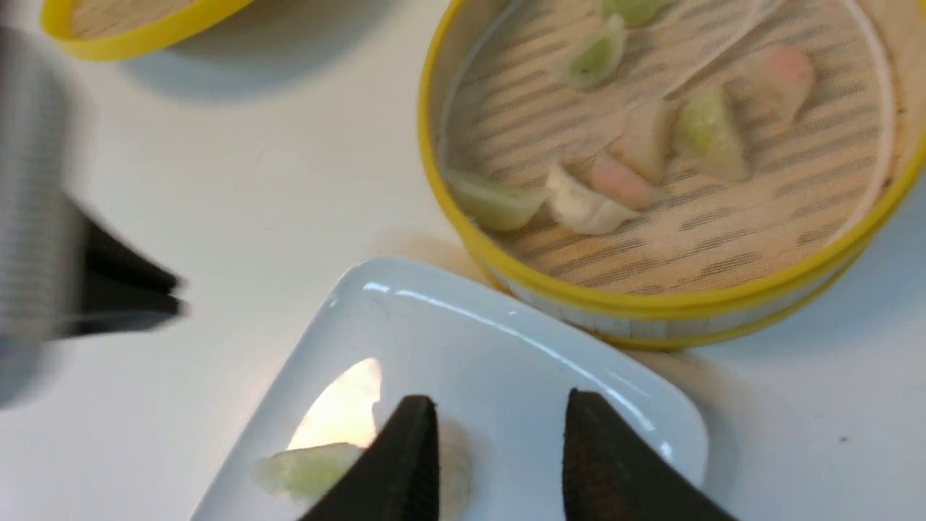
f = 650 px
**To centre the pale green dumpling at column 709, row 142 in the photo, should the camera be panned left or right?
A: left
B: right**
B

**After a vertical flip (top swapped with bottom), which half of the image would the pale green dumpling be in, left or right?
A: left
B: right**
B

